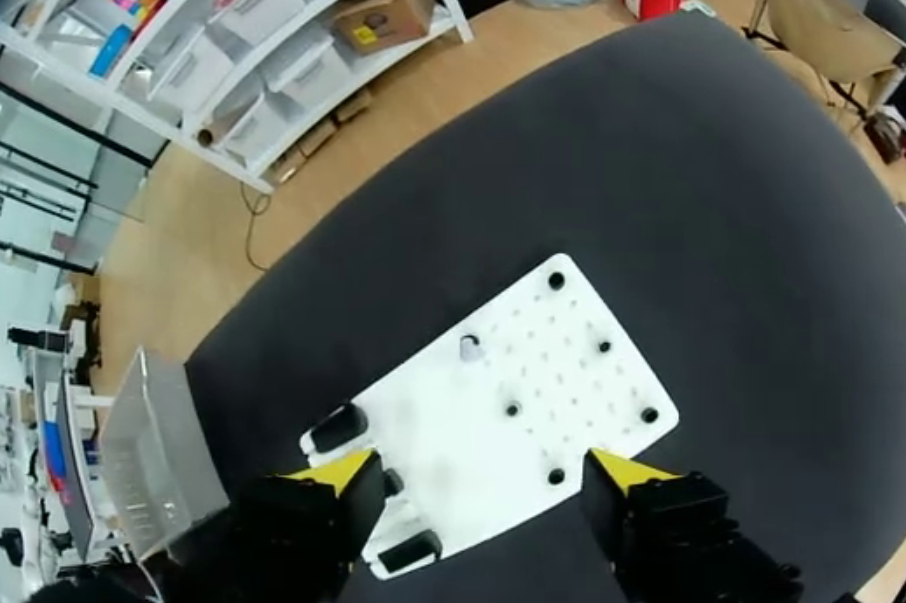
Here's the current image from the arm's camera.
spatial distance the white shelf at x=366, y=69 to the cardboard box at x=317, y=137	373 mm
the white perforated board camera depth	272 mm
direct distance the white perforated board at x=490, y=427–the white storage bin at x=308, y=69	1463 mm
